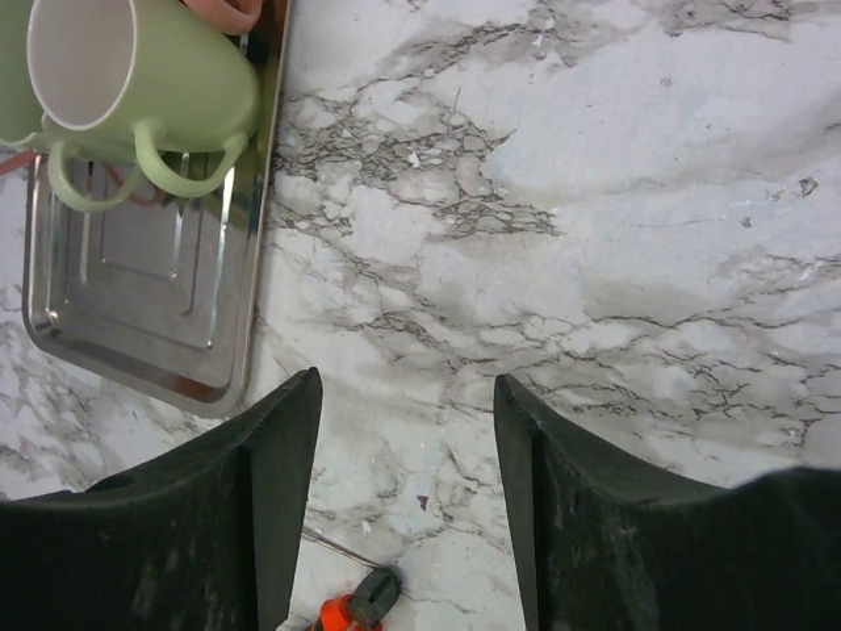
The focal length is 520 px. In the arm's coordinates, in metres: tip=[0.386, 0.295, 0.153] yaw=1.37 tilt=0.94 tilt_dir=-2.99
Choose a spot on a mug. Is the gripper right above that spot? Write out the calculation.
Mug: at (133, 72)
Going straight down, the gripper lands at: (525, 351)
Error right in the image ≈ -0.152 m
Error up in the image ≈ 0.135 m
Image right, in the arm's axes = (cos(yaw), sin(yaw)) = (cos(1.37), sin(1.37)) = (0.199, 0.980)
Image up, in the arm's axes = (-sin(yaw), cos(yaw)) = (-0.980, 0.199)
Move = error right × image right + error up × image up = -0.152 × (0.199, 0.980) + 0.135 × (-0.980, 0.199) = (-0.163, -0.122) m
Target = tip + move = (0.386, 0.295) + (-0.163, -0.122) = (0.223, 0.173) m
Length of the move = √((-0.163)² + (-0.122)²) = 0.204 m
Lined up (within 0.02 m)? 0.204 ≥ 0.02, so no
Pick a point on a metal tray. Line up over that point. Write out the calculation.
Metal tray: at (138, 289)
Going straight down, the gripper lands at: (525, 351)
Error right in the image ≈ -0.300 m
Error up in the image ≈ 0.043 m
Image right, in the arm's axes = (cos(yaw), sin(yaw)) = (cos(1.37), sin(1.37)) = (0.199, 0.980)
Image up, in the arm's axes = (-sin(yaw), cos(yaw)) = (-0.980, 0.199)
Move = error right × image right + error up × image up = -0.300 × (0.199, 0.980) + 0.043 × (-0.980, 0.199) = (-0.102, -0.285) m
Target = tip + move = (0.386, 0.295) + (-0.102, -0.285) = (0.284, 0.010) m
Length of the move = √((-0.102)² + (-0.285)²) = 0.303 m
Lined up before the move (within 0.02 m)? 0.303 ≥ 0.02, so no
